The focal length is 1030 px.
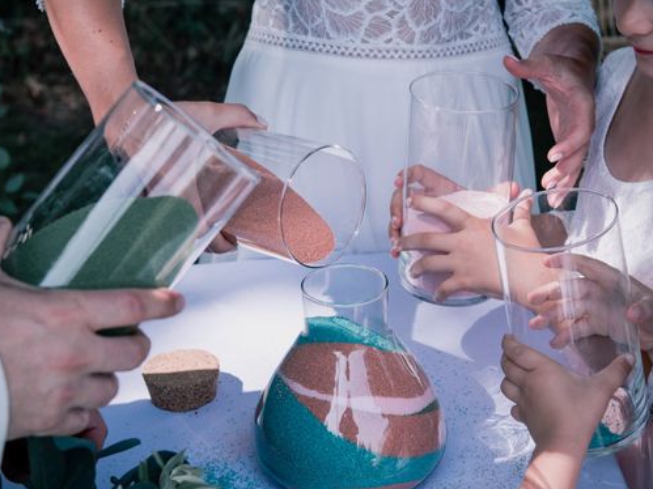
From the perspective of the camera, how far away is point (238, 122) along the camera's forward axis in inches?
45.3

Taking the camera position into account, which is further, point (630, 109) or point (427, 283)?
point (630, 109)

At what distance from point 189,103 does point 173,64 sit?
3.82 metres

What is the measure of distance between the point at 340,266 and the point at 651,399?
542mm

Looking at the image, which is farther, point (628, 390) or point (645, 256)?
point (645, 256)

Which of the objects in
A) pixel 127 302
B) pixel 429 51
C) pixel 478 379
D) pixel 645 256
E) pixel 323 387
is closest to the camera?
pixel 127 302

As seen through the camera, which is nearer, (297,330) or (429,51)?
(297,330)

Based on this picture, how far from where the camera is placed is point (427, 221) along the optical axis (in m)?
1.43

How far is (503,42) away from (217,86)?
2.82 m

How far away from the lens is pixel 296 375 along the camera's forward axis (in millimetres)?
1114

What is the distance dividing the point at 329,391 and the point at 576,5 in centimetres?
113

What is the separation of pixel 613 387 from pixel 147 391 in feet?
1.90

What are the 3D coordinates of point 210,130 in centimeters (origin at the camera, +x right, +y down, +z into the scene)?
(-13, -13, 113)

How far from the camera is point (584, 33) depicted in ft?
6.14

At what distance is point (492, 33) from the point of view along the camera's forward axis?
2.03m

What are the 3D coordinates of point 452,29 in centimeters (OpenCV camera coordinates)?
(24, -41, 196)

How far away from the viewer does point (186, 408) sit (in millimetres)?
1276

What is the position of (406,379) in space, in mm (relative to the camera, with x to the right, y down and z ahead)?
(85, 145, 1109)

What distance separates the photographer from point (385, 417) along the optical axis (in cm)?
108

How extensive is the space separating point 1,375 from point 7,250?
0.13 m

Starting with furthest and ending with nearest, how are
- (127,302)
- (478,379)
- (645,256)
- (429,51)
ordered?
1. (429,51)
2. (645,256)
3. (478,379)
4. (127,302)

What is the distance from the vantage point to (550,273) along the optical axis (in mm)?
1043

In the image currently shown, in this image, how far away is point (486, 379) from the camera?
52.5 inches
